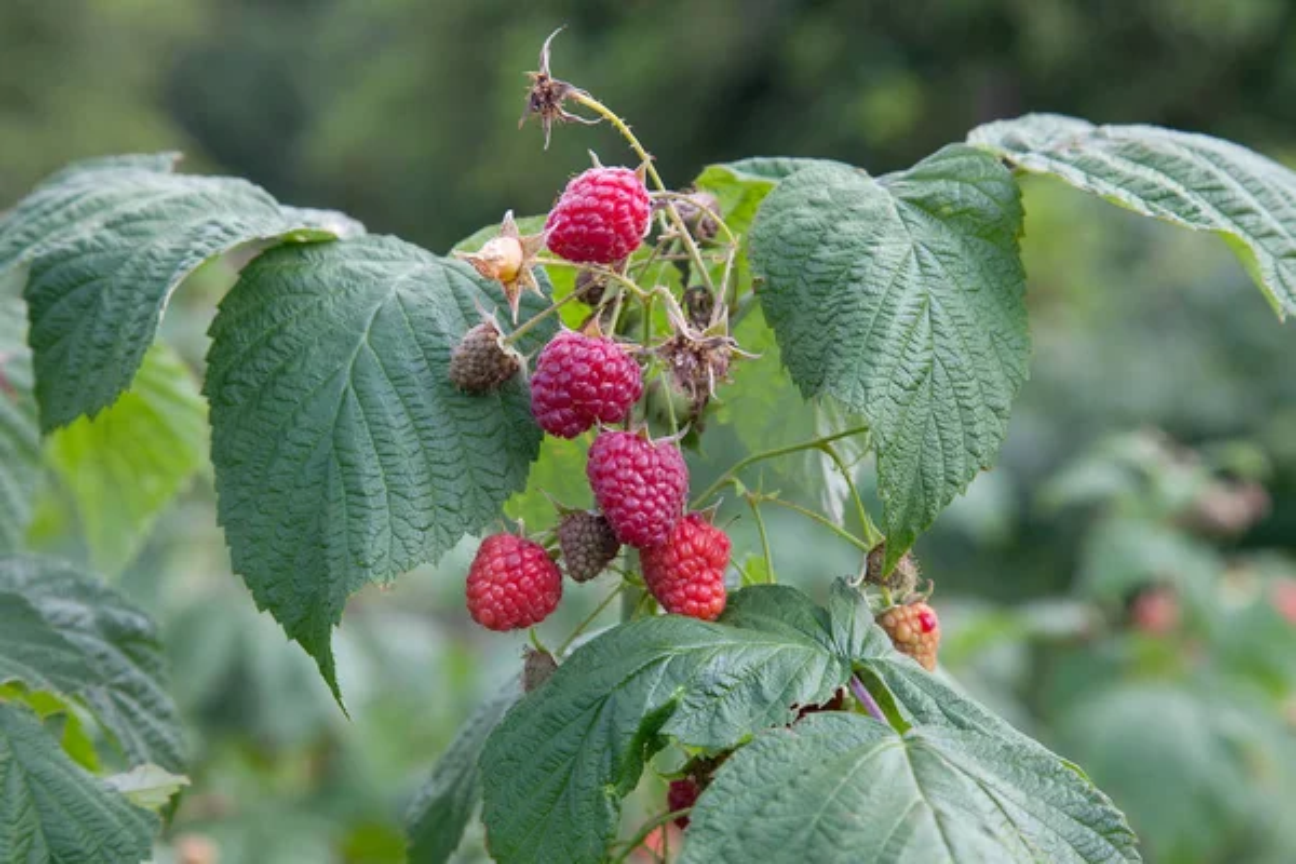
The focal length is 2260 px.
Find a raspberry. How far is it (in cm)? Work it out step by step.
Position in the image: (638, 487)
Endpoints: (612, 433), (662, 541)
Size in the image = sqrt((662 - 612)**2 + (541 - 433)**2) = 119 px
Real size ~ 2.1 cm
Depth = focal length * real size / size in the image = 2260 * 2.1 / 119 = 39.9 cm
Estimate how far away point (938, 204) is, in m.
0.412
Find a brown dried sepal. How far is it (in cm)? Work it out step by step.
Position in the image: (549, 96)
Endpoints: (545, 39), (547, 147)
Size in the image = sqrt((547 - 545)**2 + (147 - 39)**2) = 108 px
Real size ~ 2.0 cm
Depth = focal length * real size / size in the image = 2260 * 2.0 / 108 = 41.9 cm
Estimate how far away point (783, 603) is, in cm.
40.4
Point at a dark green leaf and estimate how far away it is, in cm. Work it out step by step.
Position in the image: (357, 424)
Endpoints: (335, 692), (392, 238)
Size in the image = sqrt((392 - 335)**2 + (692 - 238)**2) = 458 px
Real size ~ 8.0 cm
Depth = focal length * real size / size in the image = 2260 * 8.0 / 458 = 39.5 cm
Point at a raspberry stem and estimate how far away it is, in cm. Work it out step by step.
Position in the image: (653, 176)
Endpoints: (584, 91), (722, 299)
Size in the image = sqrt((722 - 584)**2 + (299 - 91)**2) = 250 px
Real size ~ 4.4 cm
Depth = focal length * real size / size in the image = 2260 * 4.4 / 250 = 39.8 cm
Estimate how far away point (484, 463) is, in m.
0.396
